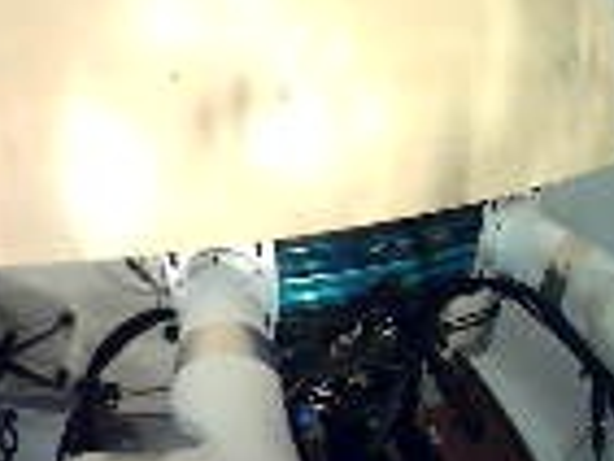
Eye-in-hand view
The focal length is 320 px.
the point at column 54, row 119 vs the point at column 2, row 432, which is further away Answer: the point at column 2, row 432
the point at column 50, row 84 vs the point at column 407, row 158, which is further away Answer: the point at column 407, row 158
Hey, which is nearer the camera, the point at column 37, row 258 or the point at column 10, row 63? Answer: the point at column 10, row 63
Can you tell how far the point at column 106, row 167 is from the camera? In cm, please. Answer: 27.4 centimeters
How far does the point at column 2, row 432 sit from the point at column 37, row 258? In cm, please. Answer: 103.0 centimeters
